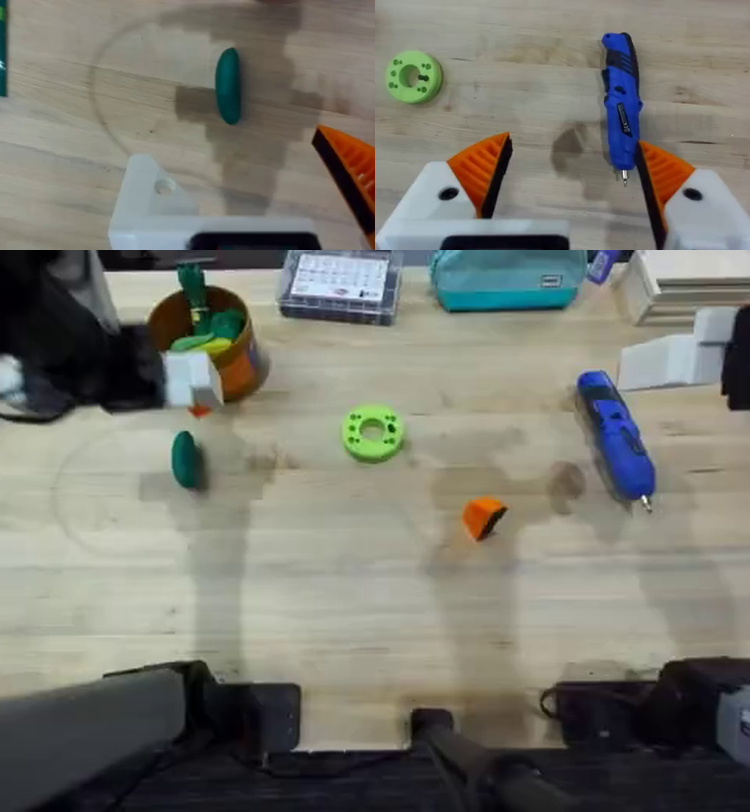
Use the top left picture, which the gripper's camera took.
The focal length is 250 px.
Question: Determine whether the vegetable at pixel (228,85) is wider than 0.07m. Answer yes or no.
Answer: No.

Question: So how long's the vegetable at pixel (228,85), in m? Leave out the unit.
Answer: 0.089

